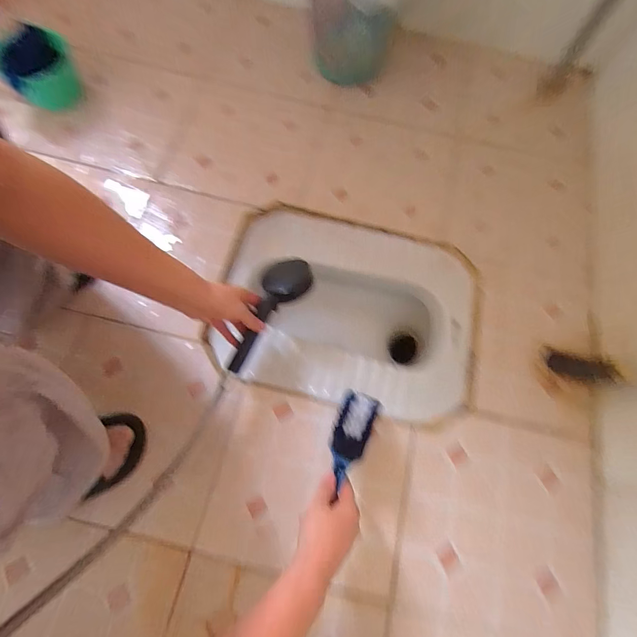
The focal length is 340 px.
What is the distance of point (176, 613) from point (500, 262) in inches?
31.61

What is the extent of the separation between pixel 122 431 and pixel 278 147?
24.33 inches

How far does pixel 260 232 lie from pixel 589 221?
669 mm

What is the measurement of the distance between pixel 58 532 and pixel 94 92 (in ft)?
2.799

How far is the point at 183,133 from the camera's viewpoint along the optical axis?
752 mm

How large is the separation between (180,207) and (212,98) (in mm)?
290

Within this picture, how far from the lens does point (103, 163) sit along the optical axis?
695 mm

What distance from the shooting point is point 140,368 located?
1.928 ft

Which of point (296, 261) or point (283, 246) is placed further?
point (283, 246)

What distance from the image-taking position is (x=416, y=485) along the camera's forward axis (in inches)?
21.09

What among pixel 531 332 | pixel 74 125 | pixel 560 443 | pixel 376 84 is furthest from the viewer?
pixel 376 84

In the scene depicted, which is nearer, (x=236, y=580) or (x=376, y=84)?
(x=236, y=580)

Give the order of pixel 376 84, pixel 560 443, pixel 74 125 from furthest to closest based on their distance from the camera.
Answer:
pixel 376 84 > pixel 74 125 > pixel 560 443

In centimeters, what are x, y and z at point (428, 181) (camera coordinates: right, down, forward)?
(23.8, -29.6, 73.7)

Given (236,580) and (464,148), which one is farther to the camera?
(464,148)

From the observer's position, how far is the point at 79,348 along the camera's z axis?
583mm

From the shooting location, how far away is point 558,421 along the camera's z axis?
59.0 centimetres

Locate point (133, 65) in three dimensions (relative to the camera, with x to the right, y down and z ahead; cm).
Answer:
(-42.6, -58.4, 78.5)

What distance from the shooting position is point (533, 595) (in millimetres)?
497

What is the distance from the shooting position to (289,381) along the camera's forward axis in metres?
0.598

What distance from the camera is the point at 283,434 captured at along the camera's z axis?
21.89 inches

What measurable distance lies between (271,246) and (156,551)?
21.10 inches

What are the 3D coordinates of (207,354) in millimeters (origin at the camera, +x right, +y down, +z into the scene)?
(-196, 64, 599)
